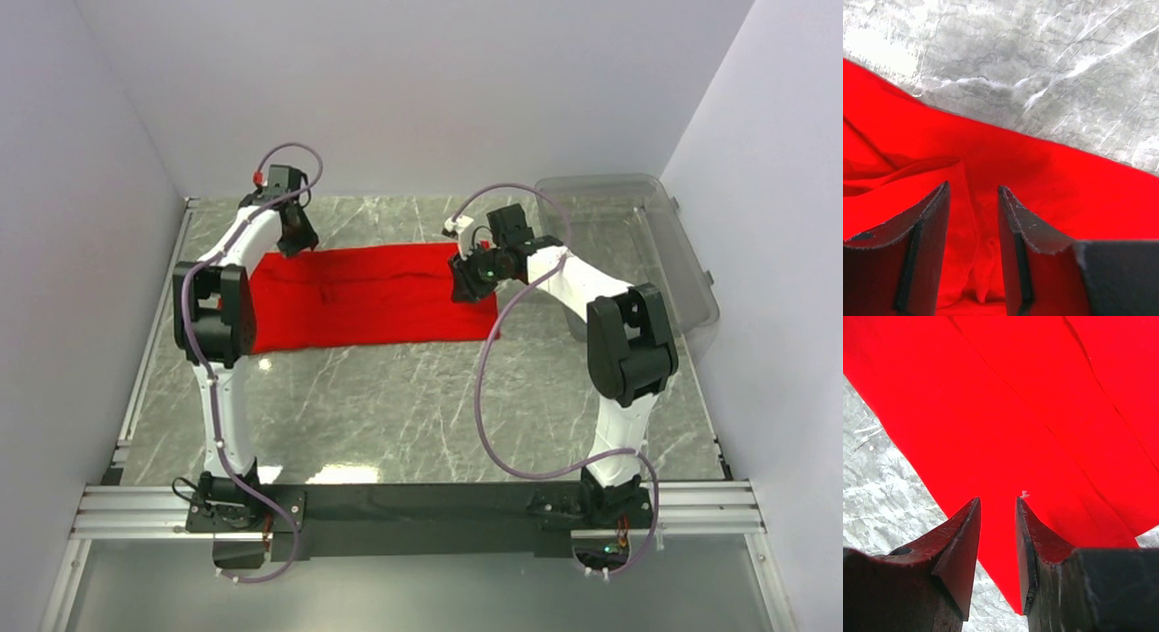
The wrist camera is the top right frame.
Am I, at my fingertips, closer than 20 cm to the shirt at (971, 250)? Yes
